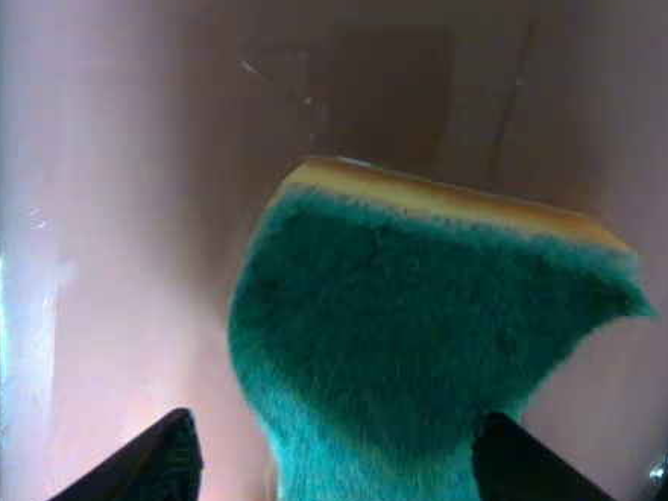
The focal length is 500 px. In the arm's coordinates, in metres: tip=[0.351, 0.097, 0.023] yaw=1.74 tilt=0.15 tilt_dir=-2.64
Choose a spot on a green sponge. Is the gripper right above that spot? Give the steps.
Green sponge: at (410, 316)
Spot straight below the gripper: (333, 428)
Offset right in the picture ≈ 0.013 m
Offset up in the picture ≈ 0.025 m
Picture right, in the arm's axes = (cos(yaw), sin(yaw)) = (cos(1.74), sin(1.74)) = (-0.168, 0.986)
Picture up, in the arm's axes = (-sin(yaw), cos(yaw)) = (-0.986, -0.168)
Move = offset right * picture right + offset up * picture up = 0.013 * (-0.168, 0.986) + 0.025 * (-0.986, -0.168) = (-0.027, 0.009) m
New position = tip + move = (0.351, 0.097) + (-0.027, 0.009) = (0.324, 0.106) m
Length of the move = sqrt((-0.027)^2 + 0.009^2) = 0.028 m
Lined up (within 0.02 m)? 0.028 >= 0.02, so no
